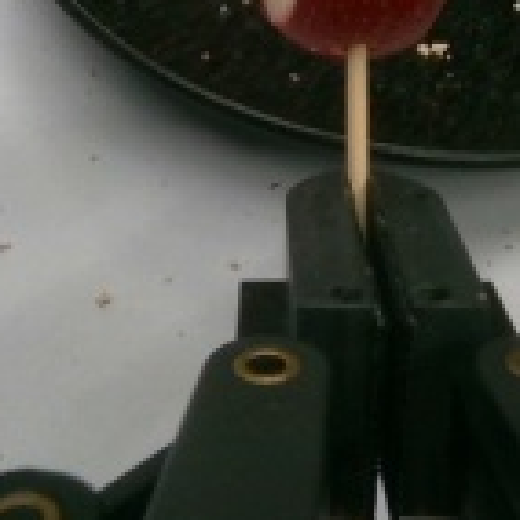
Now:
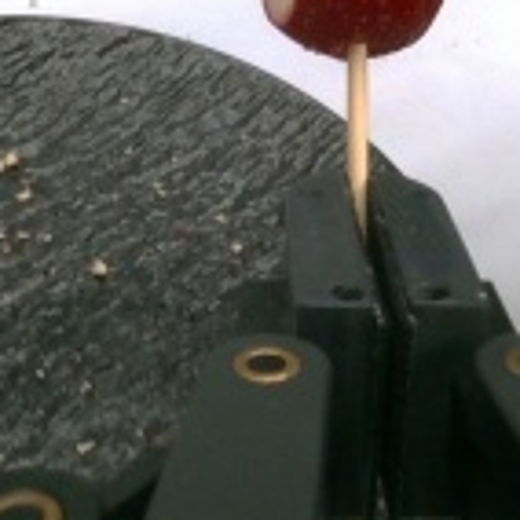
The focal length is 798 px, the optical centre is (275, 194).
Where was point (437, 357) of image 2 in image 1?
on the gripper
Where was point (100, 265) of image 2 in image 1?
out of view
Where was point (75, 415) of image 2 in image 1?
out of view
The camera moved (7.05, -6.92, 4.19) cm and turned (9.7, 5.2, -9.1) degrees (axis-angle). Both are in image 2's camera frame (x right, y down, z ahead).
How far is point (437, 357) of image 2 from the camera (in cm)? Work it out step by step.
Same point in image 1: it moves with the camera, so can't triangulate
Estimated depth ≈ 7.8 cm
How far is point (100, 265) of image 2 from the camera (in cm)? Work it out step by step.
Same point in image 1: out of view, so can't triangulate
Estimated depth ≈ 20.9 cm
